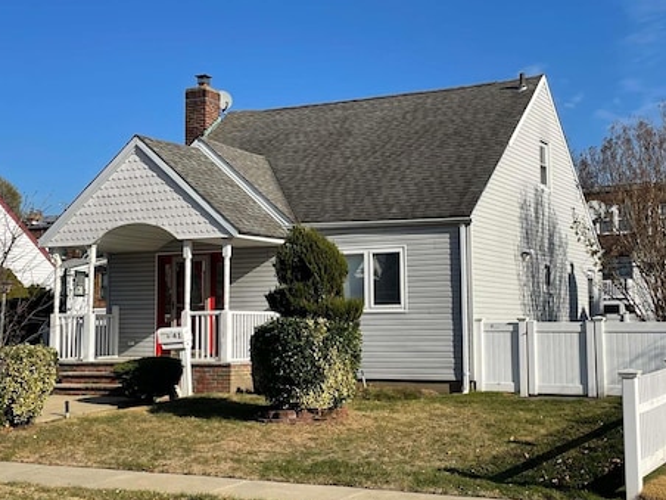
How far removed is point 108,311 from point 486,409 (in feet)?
36.2

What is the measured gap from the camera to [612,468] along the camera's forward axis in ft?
36.9

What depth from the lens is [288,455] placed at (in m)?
12.9

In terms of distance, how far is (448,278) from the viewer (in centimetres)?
1948

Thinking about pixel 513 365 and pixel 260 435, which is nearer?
pixel 260 435

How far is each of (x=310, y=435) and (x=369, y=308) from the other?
6494 mm

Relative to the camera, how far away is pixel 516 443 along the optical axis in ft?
42.7

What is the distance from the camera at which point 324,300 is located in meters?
15.4

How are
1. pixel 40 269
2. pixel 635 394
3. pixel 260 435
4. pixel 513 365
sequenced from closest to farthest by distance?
1. pixel 635 394
2. pixel 260 435
3. pixel 513 365
4. pixel 40 269

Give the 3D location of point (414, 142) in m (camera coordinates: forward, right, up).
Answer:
(22.82, 2.03, 2.67)

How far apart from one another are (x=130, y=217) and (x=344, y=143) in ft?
20.9

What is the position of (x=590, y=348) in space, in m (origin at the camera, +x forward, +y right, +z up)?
(17.25, 4.80, -1.84)

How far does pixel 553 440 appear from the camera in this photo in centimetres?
1306

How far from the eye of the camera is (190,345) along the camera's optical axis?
19.1m

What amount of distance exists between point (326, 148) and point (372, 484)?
14.0m

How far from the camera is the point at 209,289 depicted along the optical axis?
72.5 feet

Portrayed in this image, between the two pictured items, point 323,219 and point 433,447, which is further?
point 323,219

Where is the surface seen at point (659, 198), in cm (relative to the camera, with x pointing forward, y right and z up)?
(2269, 804, 127)

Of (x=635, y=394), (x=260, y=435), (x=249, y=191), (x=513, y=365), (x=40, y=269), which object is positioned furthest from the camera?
(x=40, y=269)

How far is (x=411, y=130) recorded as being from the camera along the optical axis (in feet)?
77.2

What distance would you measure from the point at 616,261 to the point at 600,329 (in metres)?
10.5

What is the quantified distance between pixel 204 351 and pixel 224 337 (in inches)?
41.6
